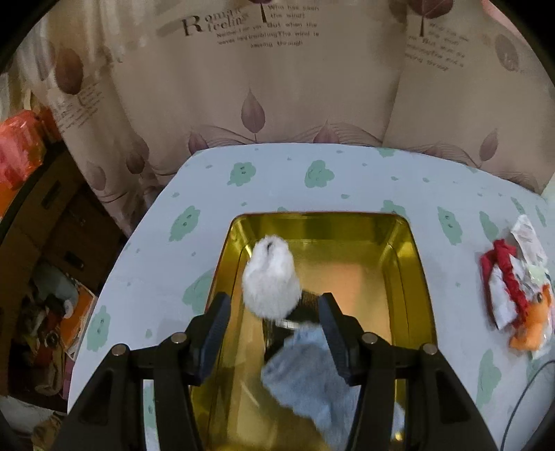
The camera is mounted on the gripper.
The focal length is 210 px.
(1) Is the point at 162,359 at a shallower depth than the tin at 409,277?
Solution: Yes.
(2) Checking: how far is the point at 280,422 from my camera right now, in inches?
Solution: 5.1 in.
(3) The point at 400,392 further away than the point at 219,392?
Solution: No.
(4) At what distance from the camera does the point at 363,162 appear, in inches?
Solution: 12.5 in.
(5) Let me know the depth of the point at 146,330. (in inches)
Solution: 7.5 in.
